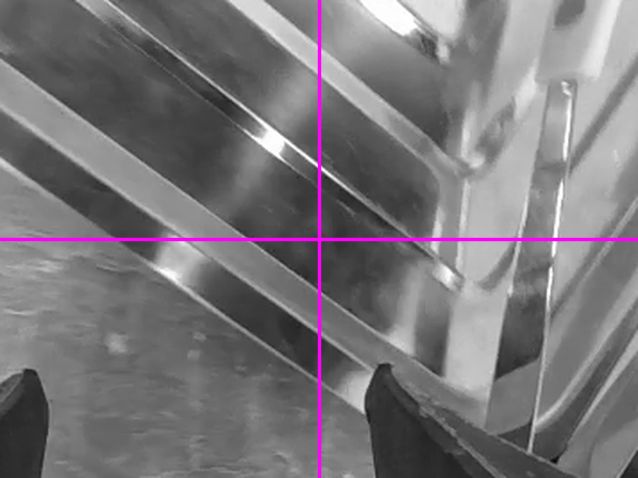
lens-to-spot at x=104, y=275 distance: 18.0 cm
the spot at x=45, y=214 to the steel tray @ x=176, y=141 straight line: 3.5 cm
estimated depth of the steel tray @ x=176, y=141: 18.4 cm
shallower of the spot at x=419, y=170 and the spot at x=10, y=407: the spot at x=10, y=407
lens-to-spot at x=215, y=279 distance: 18.7 cm
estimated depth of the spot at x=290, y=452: 19.8 cm
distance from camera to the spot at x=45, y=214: 17.4 cm
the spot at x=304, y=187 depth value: 19.6 cm
